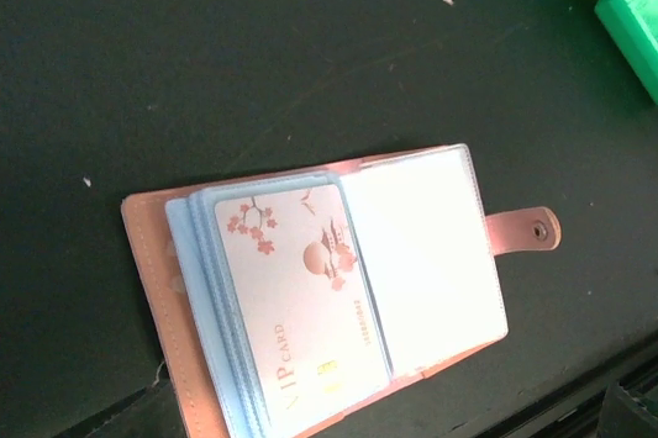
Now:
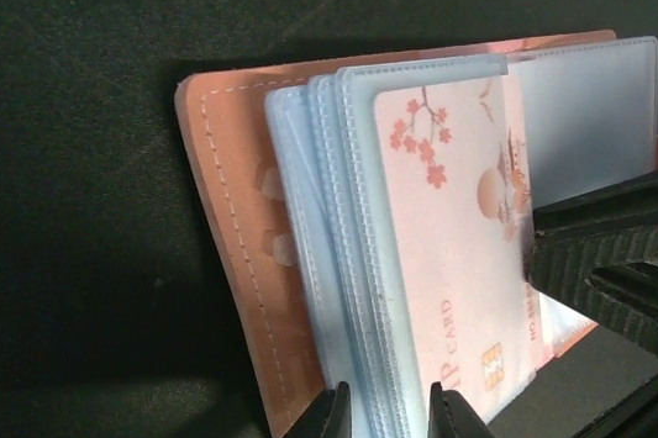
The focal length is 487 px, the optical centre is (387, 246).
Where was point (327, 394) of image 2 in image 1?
on the gripper
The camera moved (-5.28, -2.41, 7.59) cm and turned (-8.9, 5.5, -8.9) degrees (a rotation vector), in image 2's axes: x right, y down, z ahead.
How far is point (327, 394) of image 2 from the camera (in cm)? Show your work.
In image 1: it moves with the camera, so can't triangulate
Estimated depth ~ 8.6 cm
